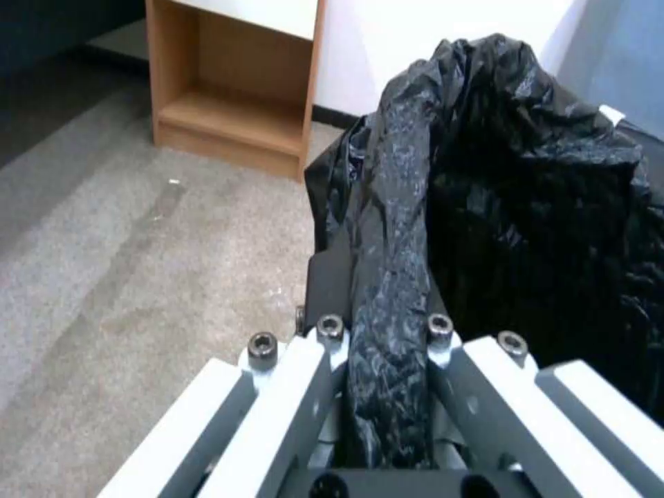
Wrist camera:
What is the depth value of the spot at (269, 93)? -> 111.7cm
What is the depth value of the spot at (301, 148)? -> 89.1cm
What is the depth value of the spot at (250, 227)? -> 74.4cm
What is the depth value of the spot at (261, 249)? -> 70.3cm
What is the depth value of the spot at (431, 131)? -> 14.3cm
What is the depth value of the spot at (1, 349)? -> 44.5cm
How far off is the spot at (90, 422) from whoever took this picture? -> 41.1cm
